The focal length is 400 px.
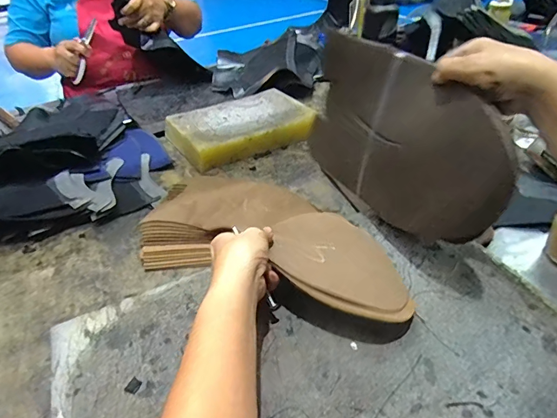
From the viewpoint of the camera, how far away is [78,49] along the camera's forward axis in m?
1.059

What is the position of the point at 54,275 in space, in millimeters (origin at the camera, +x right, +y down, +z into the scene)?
(-335, 99, 606)

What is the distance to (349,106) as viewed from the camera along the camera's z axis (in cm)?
50.4

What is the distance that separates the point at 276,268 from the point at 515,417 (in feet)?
0.741

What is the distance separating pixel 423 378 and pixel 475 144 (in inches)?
7.98

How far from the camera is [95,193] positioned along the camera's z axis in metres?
0.731

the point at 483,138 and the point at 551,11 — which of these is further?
the point at 551,11

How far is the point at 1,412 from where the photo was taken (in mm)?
437

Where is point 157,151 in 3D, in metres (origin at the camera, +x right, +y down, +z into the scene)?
(-0.265, -0.126, 0.886)

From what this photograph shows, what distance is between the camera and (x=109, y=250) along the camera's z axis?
64.3 cm

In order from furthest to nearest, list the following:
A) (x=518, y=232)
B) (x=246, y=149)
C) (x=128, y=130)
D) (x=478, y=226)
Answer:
(x=128, y=130) > (x=246, y=149) > (x=518, y=232) > (x=478, y=226)

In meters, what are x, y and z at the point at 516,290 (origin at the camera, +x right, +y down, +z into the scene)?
(0.237, 0.081, 0.401)

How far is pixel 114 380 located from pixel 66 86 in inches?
45.00

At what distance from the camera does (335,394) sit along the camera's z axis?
13.26 inches

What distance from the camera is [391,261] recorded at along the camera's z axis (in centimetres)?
45.0

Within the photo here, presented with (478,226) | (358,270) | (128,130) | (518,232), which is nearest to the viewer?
(478,226)

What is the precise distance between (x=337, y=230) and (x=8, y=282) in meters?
0.495

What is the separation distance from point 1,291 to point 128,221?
208 mm

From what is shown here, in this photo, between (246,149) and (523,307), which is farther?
(246,149)

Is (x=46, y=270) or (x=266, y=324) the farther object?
(x=46, y=270)

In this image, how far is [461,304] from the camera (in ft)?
1.305

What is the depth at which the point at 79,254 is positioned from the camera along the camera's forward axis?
643 mm
